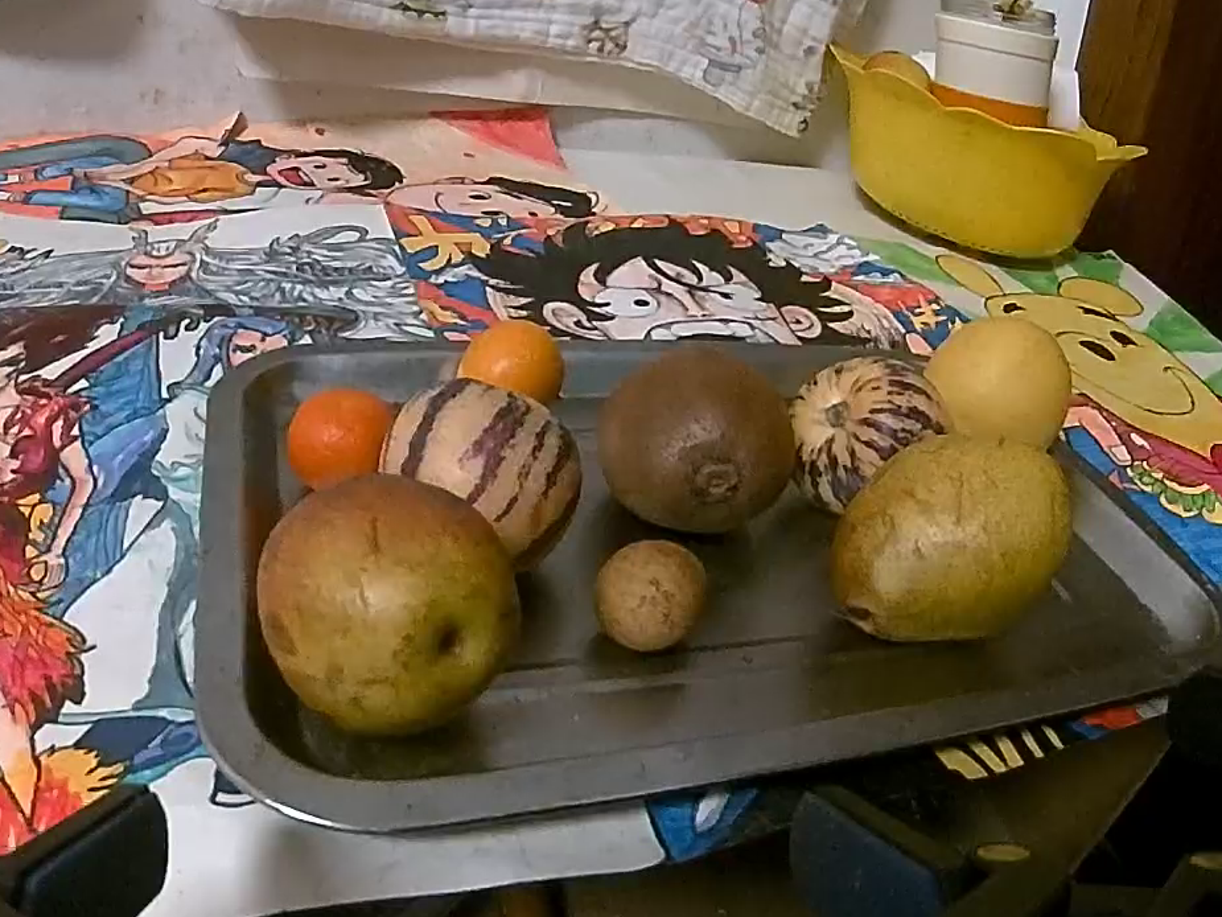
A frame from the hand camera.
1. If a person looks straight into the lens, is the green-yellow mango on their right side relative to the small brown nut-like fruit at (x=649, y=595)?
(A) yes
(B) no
(B) no
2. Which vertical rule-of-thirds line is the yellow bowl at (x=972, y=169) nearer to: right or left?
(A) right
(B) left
(A) right
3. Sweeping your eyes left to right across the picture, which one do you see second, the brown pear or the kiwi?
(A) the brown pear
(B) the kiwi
(B) the kiwi
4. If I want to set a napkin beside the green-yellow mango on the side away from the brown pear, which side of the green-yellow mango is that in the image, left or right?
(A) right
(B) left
(A) right
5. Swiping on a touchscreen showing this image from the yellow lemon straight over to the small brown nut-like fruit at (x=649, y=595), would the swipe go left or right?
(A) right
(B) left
(B) left
